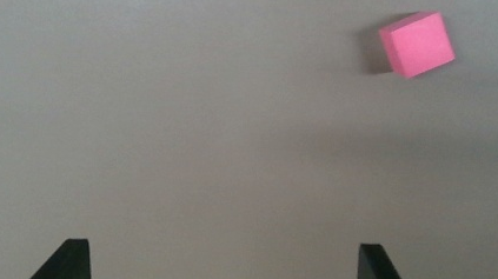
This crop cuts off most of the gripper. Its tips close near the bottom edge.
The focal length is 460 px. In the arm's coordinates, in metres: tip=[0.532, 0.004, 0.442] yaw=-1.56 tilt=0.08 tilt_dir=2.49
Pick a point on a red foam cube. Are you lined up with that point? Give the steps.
Red foam cube: at (416, 41)
Spot straight below the gripper: (261, 93)
Error right in the picture ≈ 0.182 m
Error up in the picture ≈ 0.066 m
Picture right, in the arm's axes = (cos(yaw), sin(yaw)) = (cos(-1.56), sin(-1.56)) = (0.011, -1.000)
Picture up, in the arm's axes = (-sin(yaw), cos(yaw)) = (1.000, 0.011)
Move = error right * picture right + error up * picture up = 0.182 * (0.011, -1.000) + 0.066 * (1.000, 0.011) = (0.068, -0.181) m
New position = tip + move = (0.532, 0.004) + (0.068, -0.181) = (0.600, -0.177) m
Length of the move = sqrt(0.068^2 + (-0.181)^2) = 0.193 m
Lined up (within 0.02 m)? 0.193 >= 0.02, so no
